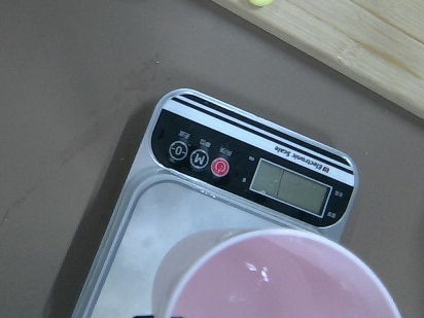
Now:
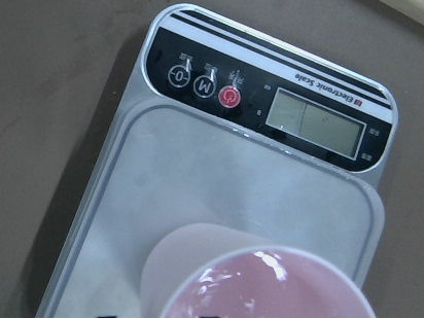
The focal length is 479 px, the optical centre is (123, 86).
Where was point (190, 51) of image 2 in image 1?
[188, 129]
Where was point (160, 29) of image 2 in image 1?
[162, 110]
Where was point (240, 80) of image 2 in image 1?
[229, 153]
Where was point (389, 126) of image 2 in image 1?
[351, 188]
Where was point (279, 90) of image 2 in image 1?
[261, 160]
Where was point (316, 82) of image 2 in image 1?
[292, 153]
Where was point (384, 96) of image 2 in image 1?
[348, 163]
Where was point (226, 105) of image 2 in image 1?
[217, 174]
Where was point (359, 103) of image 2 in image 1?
[327, 170]
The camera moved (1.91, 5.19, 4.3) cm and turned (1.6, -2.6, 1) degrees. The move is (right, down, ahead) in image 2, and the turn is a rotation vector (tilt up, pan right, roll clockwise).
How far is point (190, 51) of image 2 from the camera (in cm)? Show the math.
In image 1: (188, 129)
Lens distortion: small
Corrected for the turn = (188, 129) rotated by (-1.6, 2.6, -1) degrees = (211, 142)
Parallax in y = 142 - 51 = 91 px
Pixels from centre = 142 - 86 = 56 px
Depth = (focal length * move down - pixels from centre * move ahead) / parallax = (479 * 5.19 - 56 * 4.3) / 91 = (2486.01 - 240.8) / 91 = 2245.21 / 91 = 24.7 cm
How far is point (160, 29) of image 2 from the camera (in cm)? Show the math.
In image 1: (162, 110)
Lens distortion: small
Corrected for the turn = (162, 110) rotated by (-1.6, 2.6, -1) degrees = (185, 123)
Parallax in y = 123 - 29 = 94 px
Pixels from centre = 123 - 86 = 37 px
Depth = (focal length * move down - pixels from centre * move ahead) / parallax = (479 * 5.19 - 37 * 4.3) / 94 = (2486.01 - 159.1) / 94 = 2326.91 / 94 = 24.8 cm
